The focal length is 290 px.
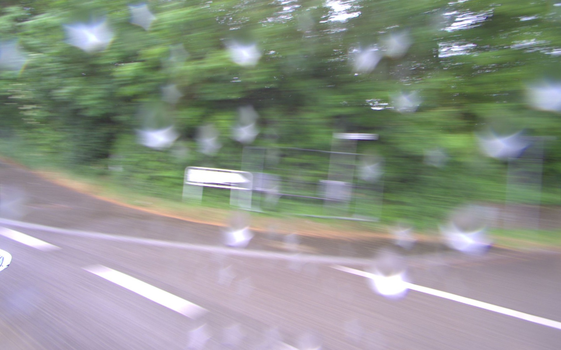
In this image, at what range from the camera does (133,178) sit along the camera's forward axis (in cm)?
967

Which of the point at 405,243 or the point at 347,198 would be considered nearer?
the point at 405,243

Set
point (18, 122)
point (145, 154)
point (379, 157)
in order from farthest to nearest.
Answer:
point (18, 122) → point (145, 154) → point (379, 157)

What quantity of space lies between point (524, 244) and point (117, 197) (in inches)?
470

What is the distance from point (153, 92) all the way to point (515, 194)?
12189mm

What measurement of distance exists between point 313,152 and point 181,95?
4.35m

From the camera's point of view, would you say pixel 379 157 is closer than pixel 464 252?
No

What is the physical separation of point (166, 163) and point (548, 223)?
1366cm

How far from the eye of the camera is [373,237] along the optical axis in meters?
7.42

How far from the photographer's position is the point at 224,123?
7.32 meters

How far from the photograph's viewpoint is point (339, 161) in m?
8.39

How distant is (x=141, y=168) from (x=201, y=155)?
99.7 inches

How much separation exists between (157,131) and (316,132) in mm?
5039

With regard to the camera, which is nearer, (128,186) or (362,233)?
(362,233)

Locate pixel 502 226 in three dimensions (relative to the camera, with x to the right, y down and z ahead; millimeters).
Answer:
(7393, 1395, 9660)

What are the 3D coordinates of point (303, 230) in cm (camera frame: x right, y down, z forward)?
(57, 119, 746)

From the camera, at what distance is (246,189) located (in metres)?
8.39

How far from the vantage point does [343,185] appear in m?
8.35

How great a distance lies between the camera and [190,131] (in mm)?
10632

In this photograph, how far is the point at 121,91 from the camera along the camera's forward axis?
8.37 meters

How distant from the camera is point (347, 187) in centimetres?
864

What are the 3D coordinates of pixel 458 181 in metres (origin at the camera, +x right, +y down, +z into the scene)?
(5.47, -0.04, 8.93)

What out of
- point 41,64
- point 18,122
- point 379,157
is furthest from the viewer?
point 18,122
